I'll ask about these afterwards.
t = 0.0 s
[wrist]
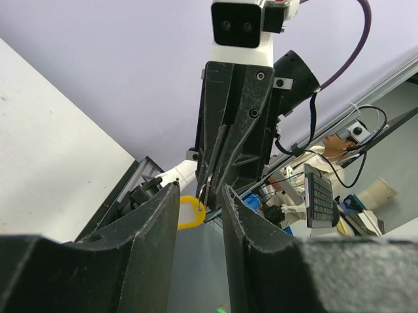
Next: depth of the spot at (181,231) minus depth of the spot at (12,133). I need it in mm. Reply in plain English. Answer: About 252mm further away.
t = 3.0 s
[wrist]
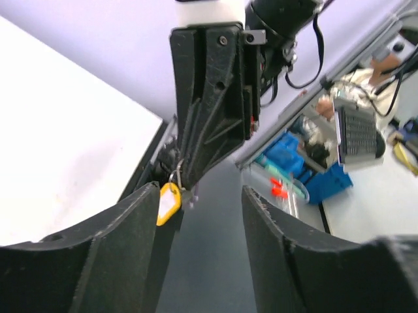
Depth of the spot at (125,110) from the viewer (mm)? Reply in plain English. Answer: 766mm.
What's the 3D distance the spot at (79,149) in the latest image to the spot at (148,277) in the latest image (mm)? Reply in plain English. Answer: Around 325mm, point to point.
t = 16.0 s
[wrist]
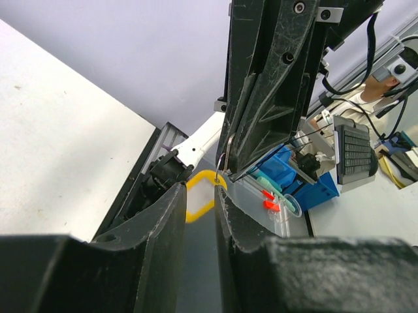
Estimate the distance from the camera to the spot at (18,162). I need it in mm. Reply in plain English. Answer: Estimated at 484mm.
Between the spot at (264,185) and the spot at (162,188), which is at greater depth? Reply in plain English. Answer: I'd go with the spot at (264,185).
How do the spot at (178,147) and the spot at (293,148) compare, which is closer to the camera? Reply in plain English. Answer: Going with the spot at (178,147).
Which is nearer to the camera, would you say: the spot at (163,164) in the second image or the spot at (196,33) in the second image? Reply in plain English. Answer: The spot at (196,33) in the second image sits closer.
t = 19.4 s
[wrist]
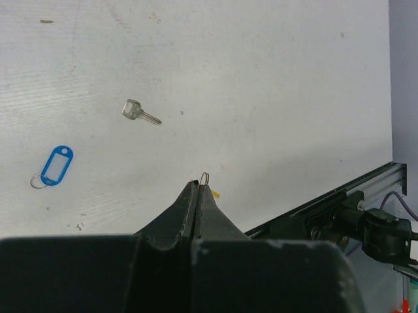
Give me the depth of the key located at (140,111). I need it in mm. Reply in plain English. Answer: Estimated at 338mm.
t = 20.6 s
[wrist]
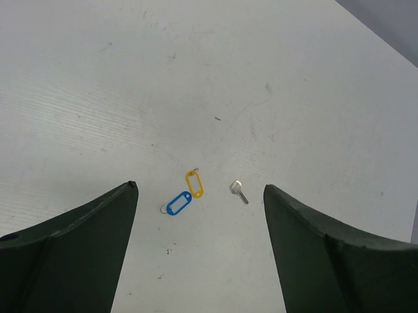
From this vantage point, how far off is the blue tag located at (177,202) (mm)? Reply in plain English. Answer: Around 423mm.
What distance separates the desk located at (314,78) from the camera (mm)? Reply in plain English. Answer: Somewhere near 550mm.
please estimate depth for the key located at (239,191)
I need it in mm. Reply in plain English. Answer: Approximately 476mm.
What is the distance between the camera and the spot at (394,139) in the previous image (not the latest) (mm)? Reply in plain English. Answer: Maybe 703mm.
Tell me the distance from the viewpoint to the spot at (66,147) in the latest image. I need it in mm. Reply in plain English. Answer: Depth: 349mm.
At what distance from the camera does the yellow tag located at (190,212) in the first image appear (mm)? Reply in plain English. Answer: Around 163mm.
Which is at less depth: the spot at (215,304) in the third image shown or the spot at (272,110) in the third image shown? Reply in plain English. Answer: I'd say the spot at (272,110) in the third image shown.
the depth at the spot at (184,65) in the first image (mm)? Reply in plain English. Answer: Roughly 737mm.
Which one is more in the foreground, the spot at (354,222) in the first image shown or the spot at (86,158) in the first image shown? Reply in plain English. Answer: The spot at (86,158) in the first image shown is nearer the lens.
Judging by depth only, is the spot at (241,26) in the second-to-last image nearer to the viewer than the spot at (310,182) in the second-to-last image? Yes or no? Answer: yes
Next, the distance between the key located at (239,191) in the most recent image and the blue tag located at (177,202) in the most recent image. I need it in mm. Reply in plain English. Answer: I get 121mm.
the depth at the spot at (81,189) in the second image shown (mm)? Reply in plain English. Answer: It's about 537mm away.
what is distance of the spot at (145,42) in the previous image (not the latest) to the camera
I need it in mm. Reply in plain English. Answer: Depth: 332mm.
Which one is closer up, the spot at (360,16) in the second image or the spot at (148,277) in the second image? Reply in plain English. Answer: It looks like the spot at (148,277) in the second image is nearer.
